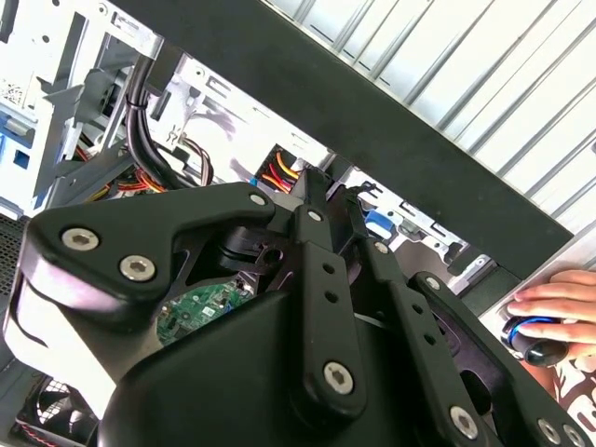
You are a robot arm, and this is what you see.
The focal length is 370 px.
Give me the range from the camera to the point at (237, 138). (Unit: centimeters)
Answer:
35.7 cm
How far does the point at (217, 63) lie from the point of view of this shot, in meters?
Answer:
0.163 m
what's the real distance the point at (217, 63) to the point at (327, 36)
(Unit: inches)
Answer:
7.1 in
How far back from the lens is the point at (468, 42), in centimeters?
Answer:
30.7 cm
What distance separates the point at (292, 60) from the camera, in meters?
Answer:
0.161 m
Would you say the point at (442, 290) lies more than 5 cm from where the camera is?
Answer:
yes
